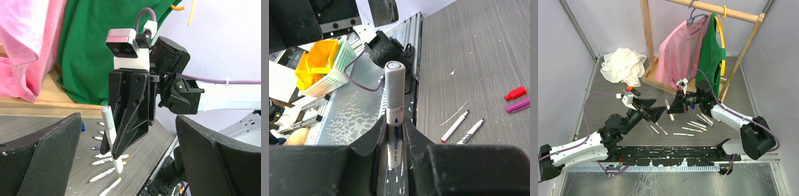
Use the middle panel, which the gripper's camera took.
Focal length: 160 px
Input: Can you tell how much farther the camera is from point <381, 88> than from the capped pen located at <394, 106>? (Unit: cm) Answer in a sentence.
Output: Point <381, 88> is 46.2 centimeters farther back.
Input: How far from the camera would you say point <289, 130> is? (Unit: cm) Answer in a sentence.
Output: Its depth is about 88.7 centimeters.
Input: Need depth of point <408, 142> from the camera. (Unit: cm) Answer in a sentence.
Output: It's roughly 8.5 centimeters from the lens.
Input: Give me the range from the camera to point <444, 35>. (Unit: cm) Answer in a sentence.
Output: The depth is 50.8 centimeters.
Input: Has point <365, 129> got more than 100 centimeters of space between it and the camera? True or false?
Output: False.
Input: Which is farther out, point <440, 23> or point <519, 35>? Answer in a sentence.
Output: Point <440, 23> is further.
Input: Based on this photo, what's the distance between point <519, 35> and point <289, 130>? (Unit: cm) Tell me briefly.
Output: roughly 107.2 centimeters
